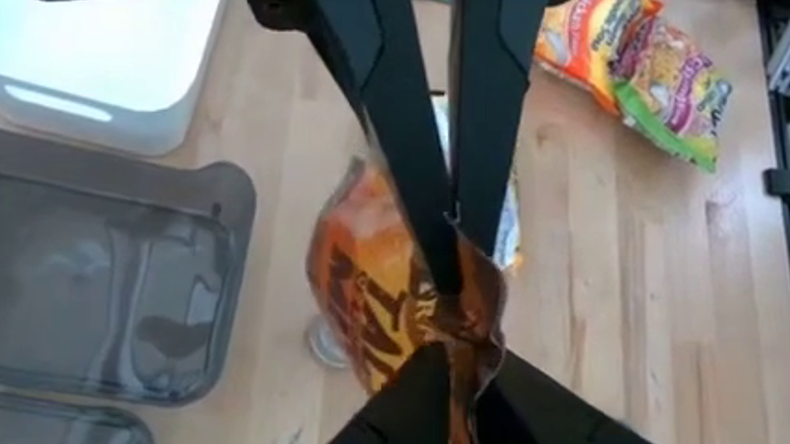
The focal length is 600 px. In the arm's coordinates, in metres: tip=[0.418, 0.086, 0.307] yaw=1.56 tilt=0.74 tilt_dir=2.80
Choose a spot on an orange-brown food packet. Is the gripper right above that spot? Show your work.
Orange-brown food packet: pixel (387, 296)
Where the gripper would land: (456, 360)
Gap right in the image ≈ -0.009 m
Gap up in the image ≈ 0.015 m
Image right, in the arm's axes = (cos(yaw), sin(yaw)) = (cos(1.56), sin(1.56)) = (0.011, 1.000)
Image up, in the arm's axes = (-sin(yaw), cos(yaw)) = (-1.000, 0.011)
Move = gap right × image right + gap up × image up = -0.009 × (0.011, 1.000) + 0.015 × (-1.000, 0.011) = (-0.015, -0.009) m
New position = tip + move = (0.418, 0.086) + (-0.015, -0.009) = (0.403, 0.077) m
Length of the move = √((-0.015)² + (-0.009)²) = 0.017 m
Lined up (within 0.02 m)? 0.017 < 0.02, so yes
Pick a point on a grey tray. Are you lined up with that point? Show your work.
Grey tray: pixel (62, 287)
Where the gripper would land: (456, 360)
Gap right in the image ≈ -0.144 m
Gap up in the image ≈ 0.089 m
Image right, in the arm's axes = (cos(yaw), sin(yaw)) = (cos(1.56), sin(1.56)) = (0.011, 1.000)
Image up, in the arm's axes = (-sin(yaw), cos(yaw)) = (-1.000, 0.011)
Move = gap right × image right + gap up × image up = -0.144 × (0.011, 1.000) + 0.089 × (-1.000, 0.011) = (-0.091, -0.143) m
New position = tip + move = (0.418, 0.086) + (-0.091, -0.143) = (0.327, -0.057) m
Length of the move = √((-0.091)² + (-0.143)²) = 0.169 m
Lined up (within 0.02 m)? 0.169 ≥ 0.02, so no
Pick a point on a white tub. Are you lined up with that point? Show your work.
White tub: pixel (80, 26)
Where the gripper would land: (456, 360)
Gap right in the image ≈ -0.150 m
Gap up in the image ≈ 0.247 m
Image right, in the arm's axes = (cos(yaw), sin(yaw)) = (cos(1.56), sin(1.56)) = (0.011, 1.000)
Image up, in the arm's axes = (-sin(yaw), cos(yaw)) = (-1.000, 0.011)
Move = gap right × image right + gap up × image up = -0.150 × (0.011, 1.000) + 0.247 × (-1.000, 0.011) = (-0.249, -0.147) m
New position = tip + move = (0.418, 0.086) + (-0.249, -0.147) = (0.169, -0.061) m
Length of the move = √((-0.249)² + (-0.147)²) = 0.289 m
Lined up (within 0.02 m)? 0.289 ≥ 0.02, so no
